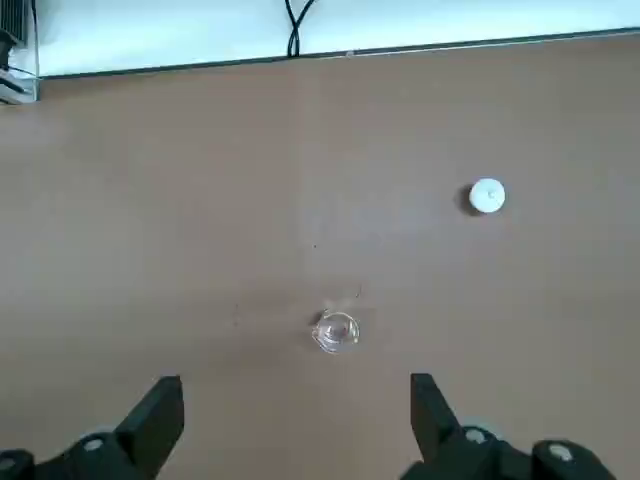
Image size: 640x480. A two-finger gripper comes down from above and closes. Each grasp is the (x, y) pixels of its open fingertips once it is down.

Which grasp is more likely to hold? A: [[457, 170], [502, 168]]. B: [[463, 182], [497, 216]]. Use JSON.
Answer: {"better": "B", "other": "misses"}

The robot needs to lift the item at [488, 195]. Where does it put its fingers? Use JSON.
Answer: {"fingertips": [[473, 176], [490, 218]]}

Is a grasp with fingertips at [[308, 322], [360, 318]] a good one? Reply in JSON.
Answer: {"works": true}

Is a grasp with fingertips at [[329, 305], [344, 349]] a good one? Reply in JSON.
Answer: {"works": true}

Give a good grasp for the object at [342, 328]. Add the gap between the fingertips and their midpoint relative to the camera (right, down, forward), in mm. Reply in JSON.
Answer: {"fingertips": [[306, 330], [364, 326]], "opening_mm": 90, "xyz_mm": [22, 135, 600]}

